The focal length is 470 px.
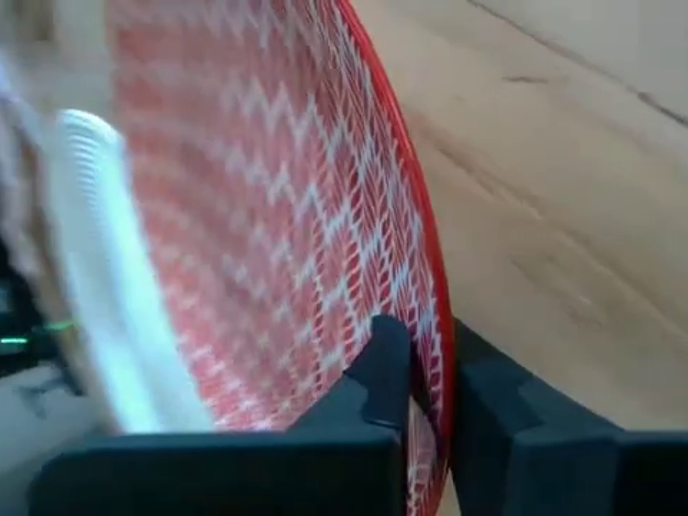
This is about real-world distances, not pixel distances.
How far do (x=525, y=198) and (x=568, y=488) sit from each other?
0.249 ft

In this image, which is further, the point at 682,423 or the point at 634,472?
the point at 682,423

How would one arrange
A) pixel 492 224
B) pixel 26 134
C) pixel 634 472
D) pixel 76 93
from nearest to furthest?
1. pixel 634 472
2. pixel 492 224
3. pixel 76 93
4. pixel 26 134

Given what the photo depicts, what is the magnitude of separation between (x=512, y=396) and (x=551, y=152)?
58mm

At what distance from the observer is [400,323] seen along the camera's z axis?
101 millimetres

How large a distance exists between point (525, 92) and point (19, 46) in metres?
0.431

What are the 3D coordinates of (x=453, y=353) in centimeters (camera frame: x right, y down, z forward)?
(2.0, 1.7, 8.3)

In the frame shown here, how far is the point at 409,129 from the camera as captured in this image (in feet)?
0.413

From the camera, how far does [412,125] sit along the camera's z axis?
125 millimetres

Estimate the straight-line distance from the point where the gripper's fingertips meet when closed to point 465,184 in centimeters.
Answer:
4.0

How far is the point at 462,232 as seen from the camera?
12.2cm

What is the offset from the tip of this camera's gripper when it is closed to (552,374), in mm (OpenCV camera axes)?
(32, 10, 5)

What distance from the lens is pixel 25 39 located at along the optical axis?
0.370 m

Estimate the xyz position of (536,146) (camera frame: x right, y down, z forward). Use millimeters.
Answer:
(43, -25, 101)

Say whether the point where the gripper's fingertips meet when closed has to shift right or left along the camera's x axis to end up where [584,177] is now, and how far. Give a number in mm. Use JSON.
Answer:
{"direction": "right", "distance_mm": 30}

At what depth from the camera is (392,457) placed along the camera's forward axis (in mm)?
34

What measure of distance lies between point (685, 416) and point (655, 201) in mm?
46

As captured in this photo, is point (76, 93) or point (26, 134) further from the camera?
point (26, 134)

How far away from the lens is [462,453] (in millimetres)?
75

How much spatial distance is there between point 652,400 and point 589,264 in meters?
0.033

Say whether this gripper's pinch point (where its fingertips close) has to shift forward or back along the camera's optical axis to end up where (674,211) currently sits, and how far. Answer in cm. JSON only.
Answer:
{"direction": "back", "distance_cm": 2.4}

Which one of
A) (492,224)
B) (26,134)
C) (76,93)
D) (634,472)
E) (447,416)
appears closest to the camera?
(634,472)

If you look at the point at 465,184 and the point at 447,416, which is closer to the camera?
the point at 447,416

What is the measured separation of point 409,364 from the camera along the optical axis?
80mm

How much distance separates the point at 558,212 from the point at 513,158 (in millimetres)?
16

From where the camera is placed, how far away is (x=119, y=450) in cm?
3.5

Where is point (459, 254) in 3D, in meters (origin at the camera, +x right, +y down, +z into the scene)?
(0.031, -0.001, 0.124)
